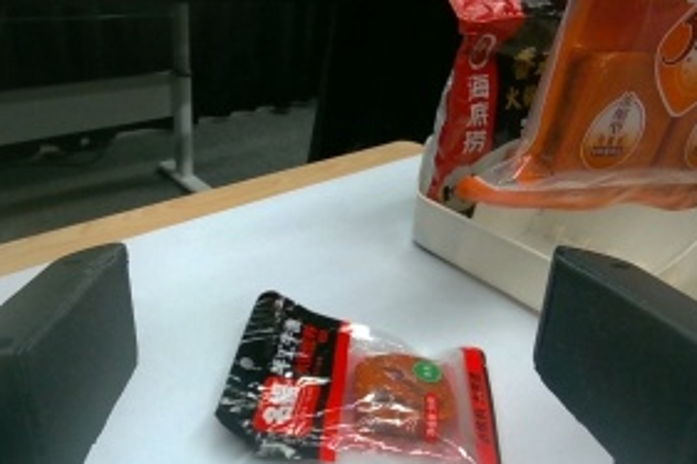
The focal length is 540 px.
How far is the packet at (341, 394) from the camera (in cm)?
30.7
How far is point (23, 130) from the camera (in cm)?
158.6
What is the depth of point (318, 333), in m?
0.352
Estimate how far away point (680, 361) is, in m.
0.071
